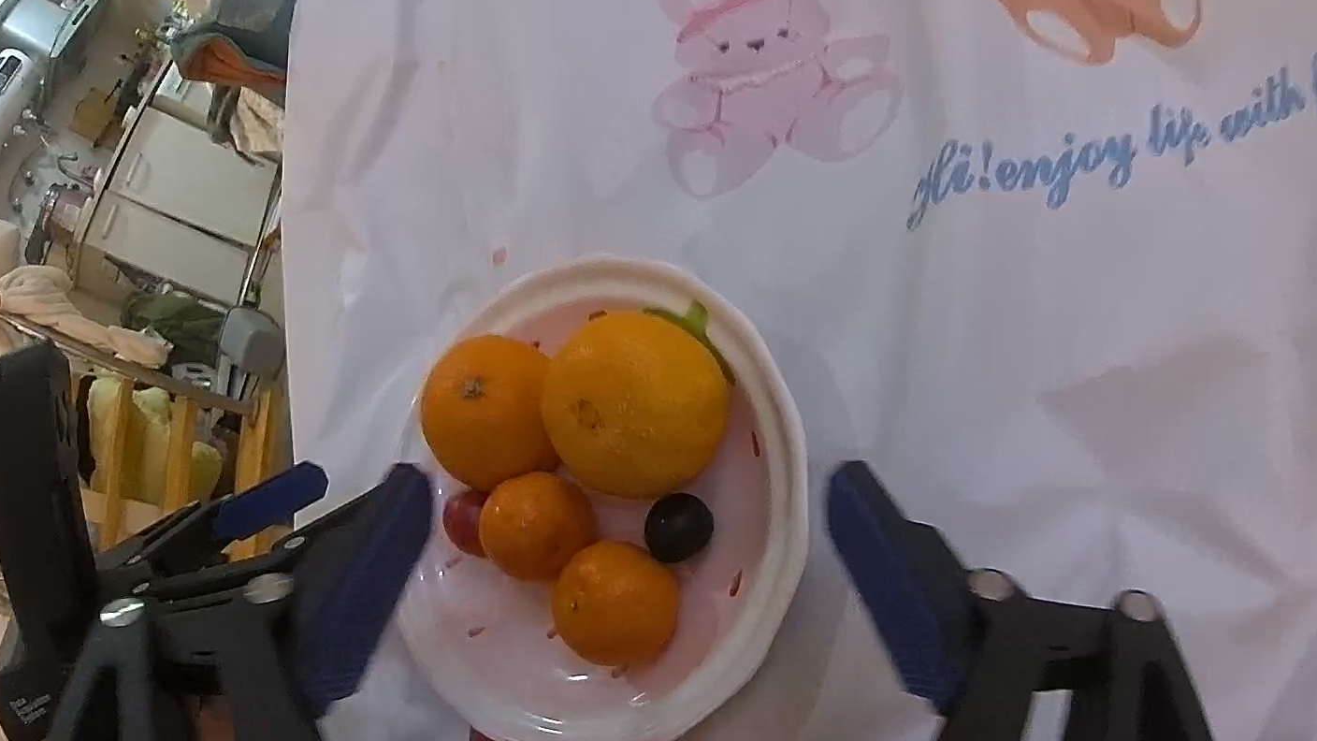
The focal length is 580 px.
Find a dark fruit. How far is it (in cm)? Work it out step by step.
Pixel: (680, 527)
Edge pixels: (645, 543), (709, 510)
Size in the image = sqrt((709 - 645)**2 + (543 - 510)**2) = 72 px
Actual size ~ 2.4 cm
Distance from the camera = focal length * actual size / size in the image = 580 * 2.4 / 72 = 19.3 cm
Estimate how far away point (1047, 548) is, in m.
0.12
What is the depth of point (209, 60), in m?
0.36
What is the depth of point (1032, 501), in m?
0.13
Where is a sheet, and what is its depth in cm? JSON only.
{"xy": [981, 33], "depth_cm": 16.7}
